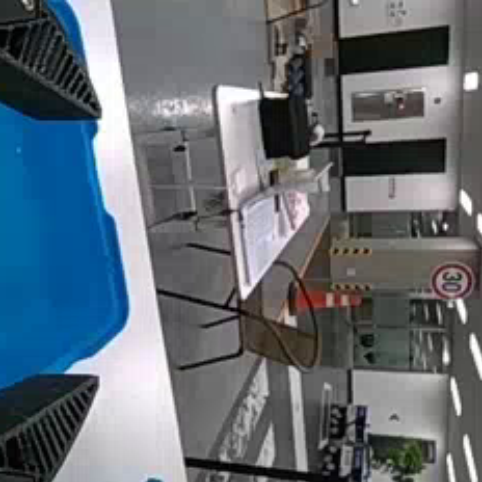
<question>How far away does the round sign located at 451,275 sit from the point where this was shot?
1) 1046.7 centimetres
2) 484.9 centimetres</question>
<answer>2</answer>
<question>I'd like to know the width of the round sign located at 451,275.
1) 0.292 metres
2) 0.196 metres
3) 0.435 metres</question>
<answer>3</answer>
